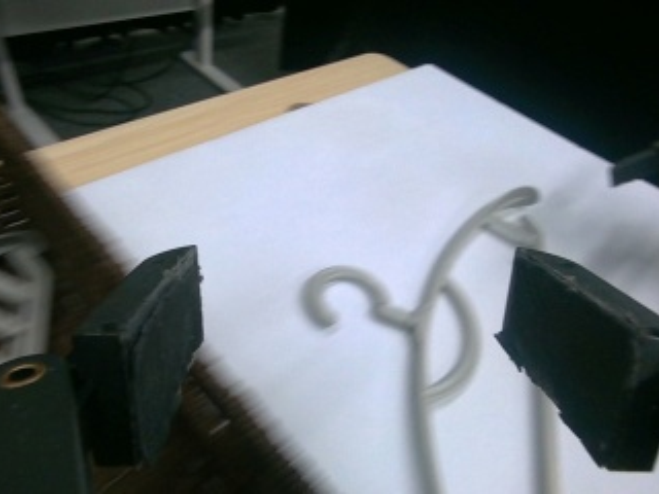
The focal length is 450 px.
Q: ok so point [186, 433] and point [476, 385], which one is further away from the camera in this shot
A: point [476, 385]
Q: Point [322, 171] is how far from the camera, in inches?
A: 18.1
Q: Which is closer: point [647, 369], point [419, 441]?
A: point [647, 369]
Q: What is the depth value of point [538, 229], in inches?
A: 17.3
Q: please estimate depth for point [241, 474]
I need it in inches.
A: 7.3
